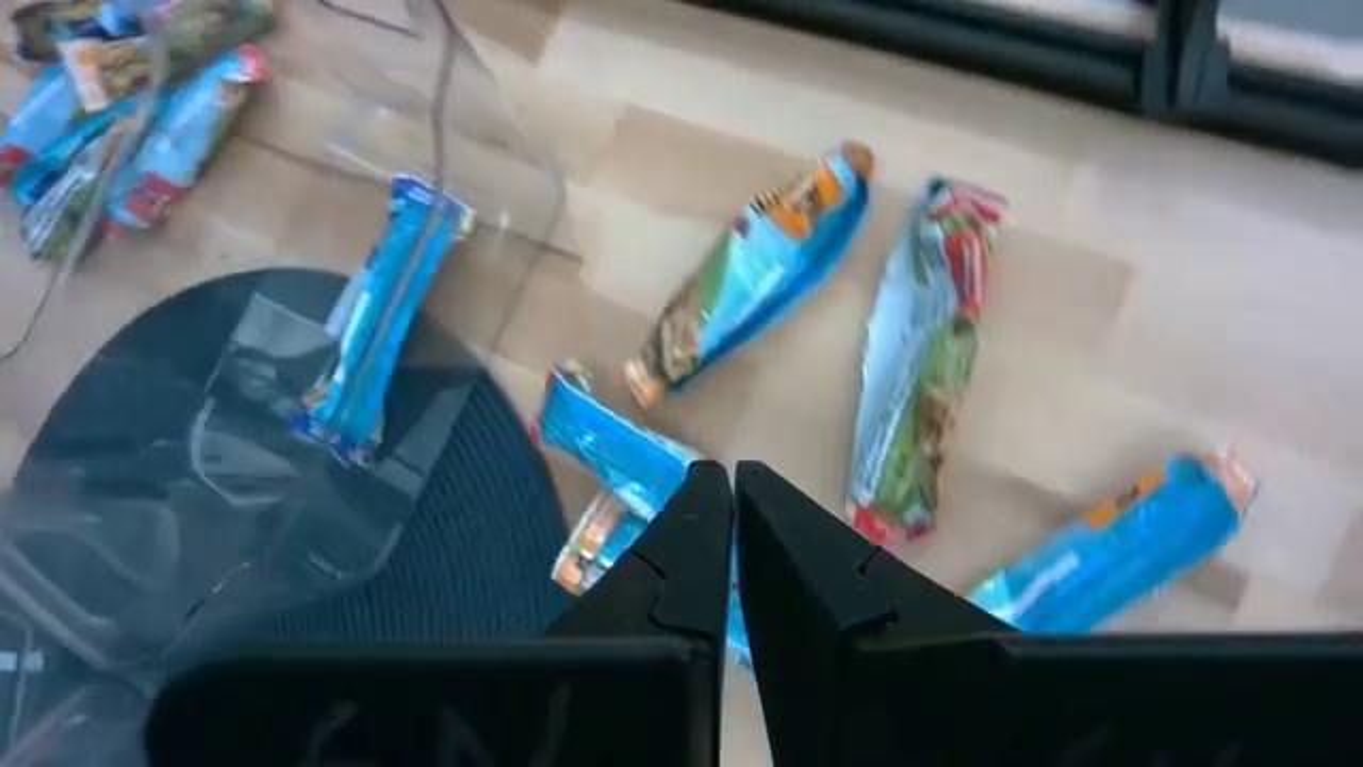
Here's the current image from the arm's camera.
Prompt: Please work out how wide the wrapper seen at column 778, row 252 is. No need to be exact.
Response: 40 mm.

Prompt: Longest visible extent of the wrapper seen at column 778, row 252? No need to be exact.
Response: 128 mm.

